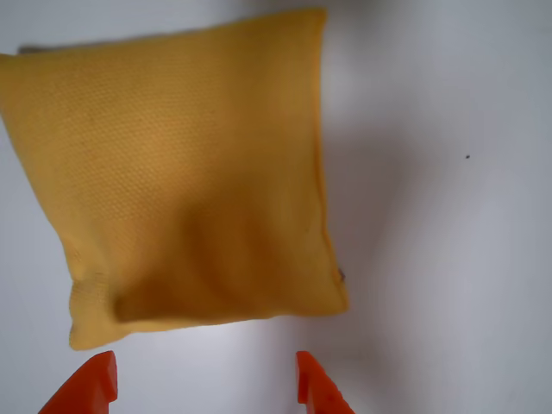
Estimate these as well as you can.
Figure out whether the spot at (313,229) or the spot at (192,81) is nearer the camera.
The spot at (192,81) is nearer.
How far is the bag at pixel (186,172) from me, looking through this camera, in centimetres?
9.5 centimetres.
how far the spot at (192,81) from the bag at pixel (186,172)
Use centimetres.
Roughly 2.7 centimetres.
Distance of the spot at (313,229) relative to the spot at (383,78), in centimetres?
Estimated: 5.8 centimetres.
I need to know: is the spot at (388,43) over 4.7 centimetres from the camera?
Yep
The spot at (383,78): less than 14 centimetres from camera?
Yep
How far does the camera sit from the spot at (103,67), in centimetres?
Roughly 8.7 centimetres from the viewpoint.
